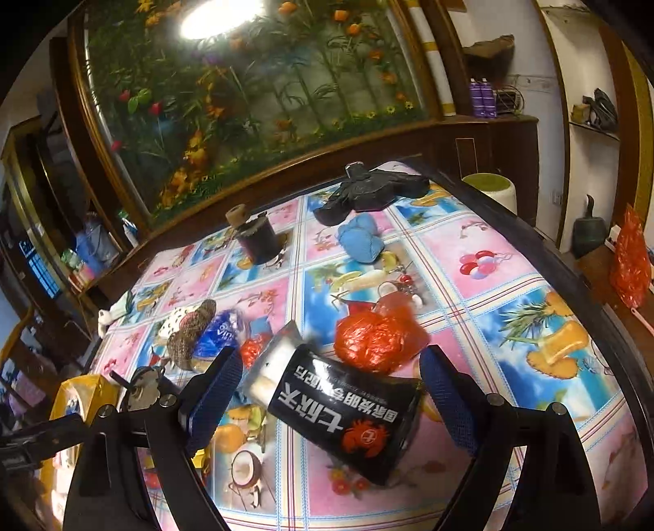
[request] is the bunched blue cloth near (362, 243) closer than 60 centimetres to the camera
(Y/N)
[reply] Y
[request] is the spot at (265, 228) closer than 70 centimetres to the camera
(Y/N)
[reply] Y
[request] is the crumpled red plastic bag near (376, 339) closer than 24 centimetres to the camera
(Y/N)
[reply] Y
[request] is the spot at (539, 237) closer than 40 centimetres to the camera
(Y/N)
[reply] Y
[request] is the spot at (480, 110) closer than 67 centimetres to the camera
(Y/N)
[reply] N
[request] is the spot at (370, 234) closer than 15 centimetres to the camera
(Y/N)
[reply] N
